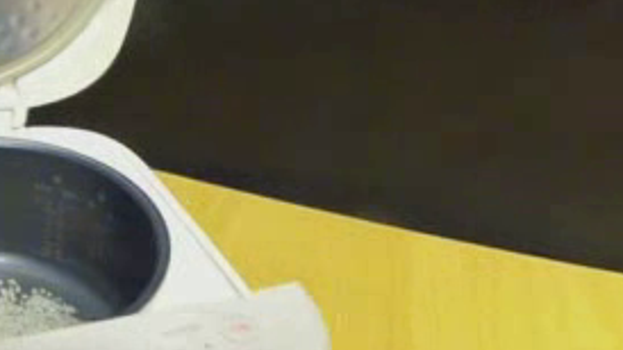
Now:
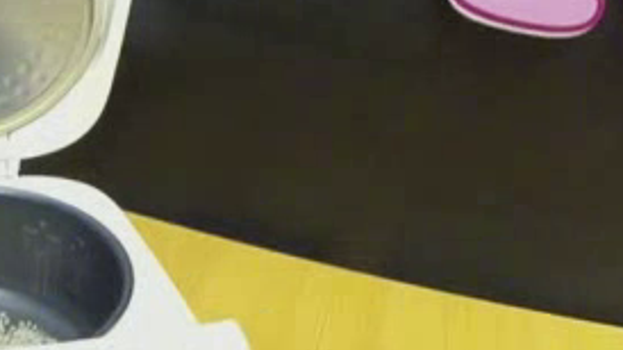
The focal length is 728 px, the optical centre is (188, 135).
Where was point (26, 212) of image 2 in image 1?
[38, 167]
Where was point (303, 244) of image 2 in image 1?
[323, 196]
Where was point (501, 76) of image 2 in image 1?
[541, 16]
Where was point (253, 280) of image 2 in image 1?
[272, 235]
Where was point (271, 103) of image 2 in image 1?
[296, 45]
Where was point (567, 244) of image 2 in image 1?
[597, 194]
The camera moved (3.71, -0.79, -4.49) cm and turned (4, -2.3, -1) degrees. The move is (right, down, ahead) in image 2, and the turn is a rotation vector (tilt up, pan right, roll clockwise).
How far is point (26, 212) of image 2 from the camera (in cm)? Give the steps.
In image 1: (38, 167)
Lens distortion: too large to triangulate
Depth by eye: about 51.3 cm
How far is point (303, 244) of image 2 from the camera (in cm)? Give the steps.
In image 1: (323, 196)
Lens distortion: too large to triangulate
Depth by eye: about 68.3 cm
